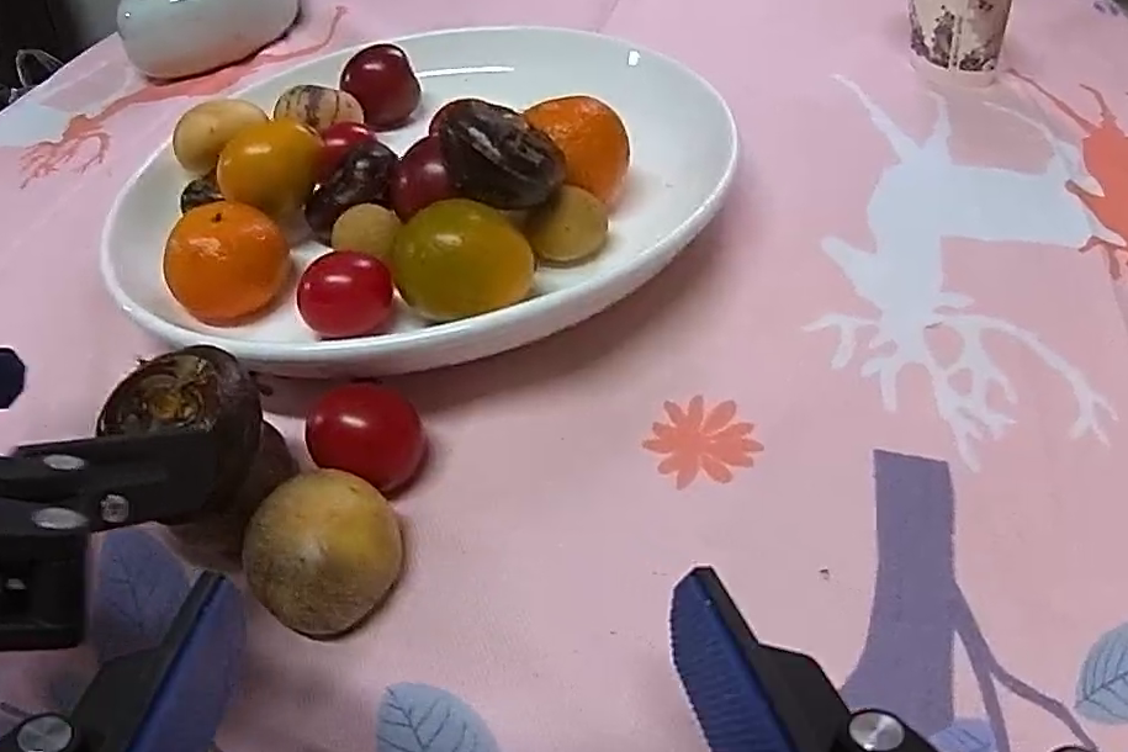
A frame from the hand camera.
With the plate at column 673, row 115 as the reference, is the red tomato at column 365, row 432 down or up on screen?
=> down
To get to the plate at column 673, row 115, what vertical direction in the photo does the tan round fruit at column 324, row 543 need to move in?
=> up
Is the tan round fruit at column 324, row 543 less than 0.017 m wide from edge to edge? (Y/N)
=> N
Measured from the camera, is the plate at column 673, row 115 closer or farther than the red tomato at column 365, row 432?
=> farther
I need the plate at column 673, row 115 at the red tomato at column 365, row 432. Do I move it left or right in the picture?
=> left
